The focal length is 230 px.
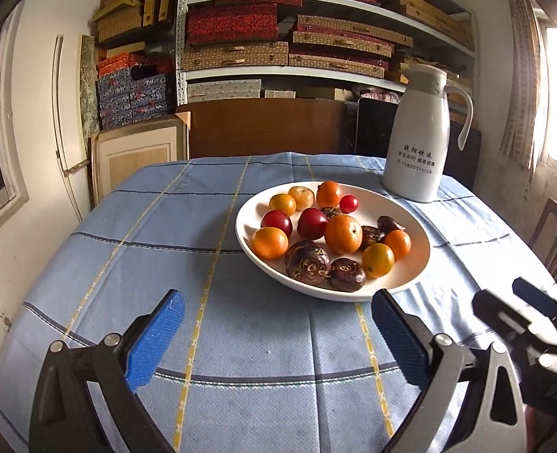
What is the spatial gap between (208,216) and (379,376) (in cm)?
31.6

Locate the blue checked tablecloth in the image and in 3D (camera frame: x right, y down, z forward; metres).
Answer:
(150, 243), at (-0.182, 0.024, 0.289)

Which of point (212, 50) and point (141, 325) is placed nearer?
point (141, 325)

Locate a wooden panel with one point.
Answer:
(266, 128)

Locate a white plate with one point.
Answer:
[405, 215]

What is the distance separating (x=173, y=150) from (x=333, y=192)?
0.990 m

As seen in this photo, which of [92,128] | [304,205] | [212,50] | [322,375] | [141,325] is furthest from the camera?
[92,128]

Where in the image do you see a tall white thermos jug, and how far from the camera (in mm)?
(417,142), 374 mm

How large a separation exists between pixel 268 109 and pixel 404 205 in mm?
899

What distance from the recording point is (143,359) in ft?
0.211

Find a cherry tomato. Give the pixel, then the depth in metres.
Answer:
(349, 203), 0.349 metres

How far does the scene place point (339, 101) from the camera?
1.048 m

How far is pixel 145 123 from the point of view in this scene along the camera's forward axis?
3.255 feet

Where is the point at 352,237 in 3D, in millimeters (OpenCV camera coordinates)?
(82, 12, 245)

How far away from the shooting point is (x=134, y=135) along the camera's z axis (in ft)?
3.219

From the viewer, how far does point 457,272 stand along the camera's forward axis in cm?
24.8

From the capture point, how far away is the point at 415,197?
16.71 inches

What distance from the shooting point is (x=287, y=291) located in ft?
0.765

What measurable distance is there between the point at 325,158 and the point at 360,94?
815 millimetres

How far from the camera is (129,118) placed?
3.422 feet

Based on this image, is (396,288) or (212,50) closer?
(396,288)

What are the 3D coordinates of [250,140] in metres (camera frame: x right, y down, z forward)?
(-0.144, -0.442, 1.118)
